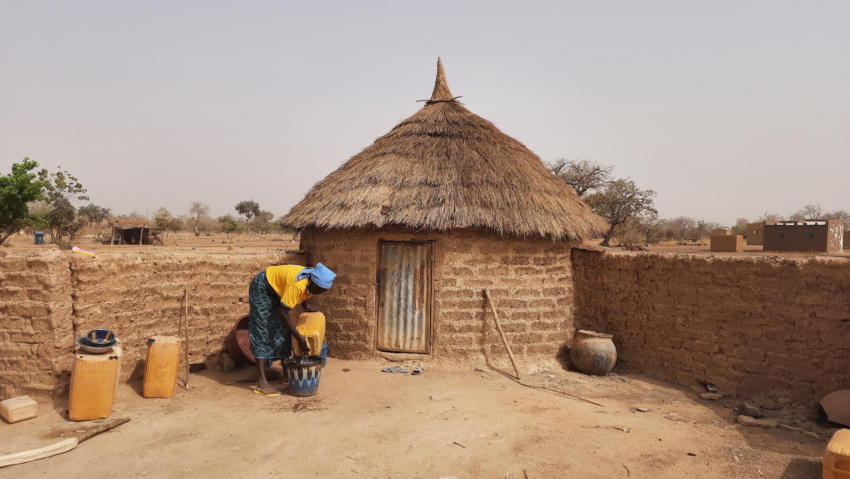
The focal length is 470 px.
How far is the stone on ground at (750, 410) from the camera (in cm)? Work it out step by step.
Edge pixels: (736, 408), (762, 414)
Real size ≈ 26.6 cm
Apparent size = √((762 - 736)² + (414 - 408)²) = 27 px
Depth = focal length · real size / apparent size = 470 · 26.6 / 27 = 463.0 cm
